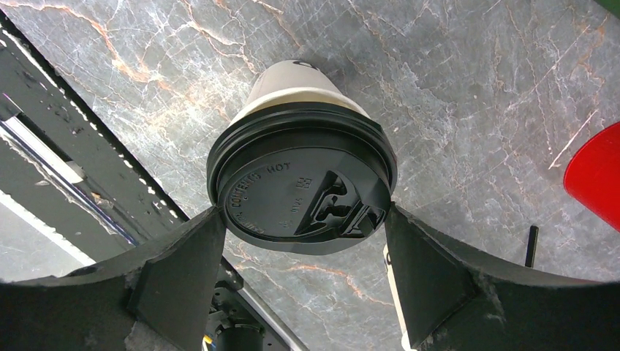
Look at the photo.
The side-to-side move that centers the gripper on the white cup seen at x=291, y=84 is 0.007 metres to the left.
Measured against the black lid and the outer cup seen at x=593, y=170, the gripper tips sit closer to the black lid.
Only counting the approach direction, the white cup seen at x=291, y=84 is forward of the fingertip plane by 0.057 metres.
